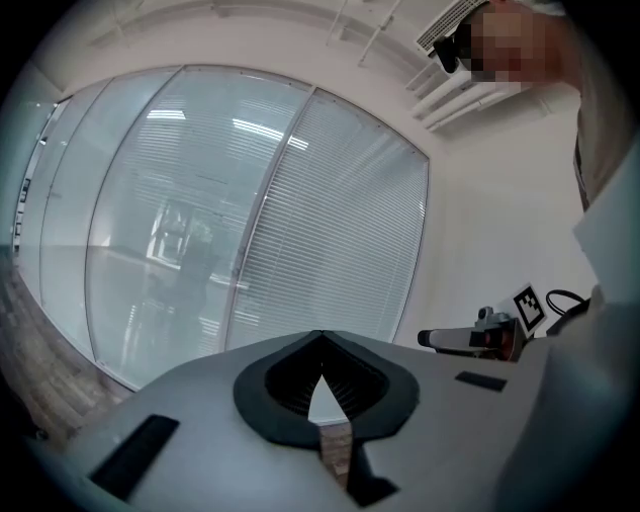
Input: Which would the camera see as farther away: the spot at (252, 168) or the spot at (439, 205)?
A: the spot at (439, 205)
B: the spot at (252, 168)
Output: A
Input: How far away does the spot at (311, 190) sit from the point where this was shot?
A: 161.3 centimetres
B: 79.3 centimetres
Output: B
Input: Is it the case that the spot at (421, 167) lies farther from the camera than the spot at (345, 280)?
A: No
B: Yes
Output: B
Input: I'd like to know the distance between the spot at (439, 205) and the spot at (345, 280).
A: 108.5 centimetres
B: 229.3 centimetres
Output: A
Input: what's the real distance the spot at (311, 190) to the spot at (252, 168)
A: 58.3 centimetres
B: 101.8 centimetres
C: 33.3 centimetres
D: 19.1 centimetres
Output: C
